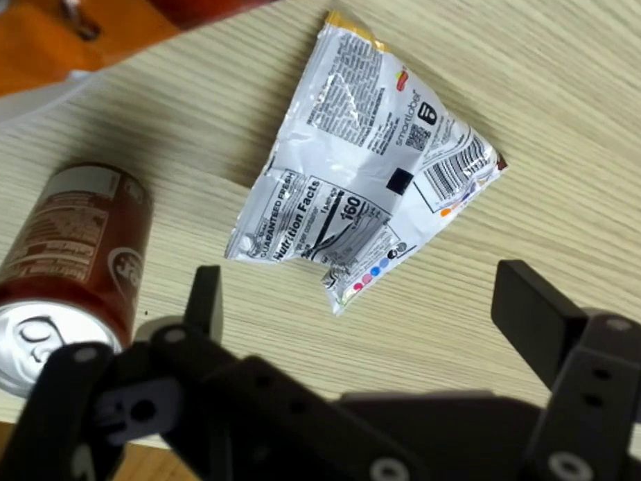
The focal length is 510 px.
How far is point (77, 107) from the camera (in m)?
0.24
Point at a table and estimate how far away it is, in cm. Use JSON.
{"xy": [612, 86], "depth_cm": 25.8}
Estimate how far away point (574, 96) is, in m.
0.26
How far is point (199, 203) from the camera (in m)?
0.28
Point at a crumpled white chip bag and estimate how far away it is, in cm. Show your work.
Position in the image: (369, 156)
Edges: (253, 262), (423, 82)
Span in the image = sqrt((423 - 253)**2 + (262 - 82)**2) = 248 px
Physical span ~ 11.7 cm
Distance = focal length * physical span / span in the image = 510 * 11.7 / 248 = 24.1 cm
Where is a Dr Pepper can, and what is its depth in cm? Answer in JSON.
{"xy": [75, 239], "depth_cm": 19.9}
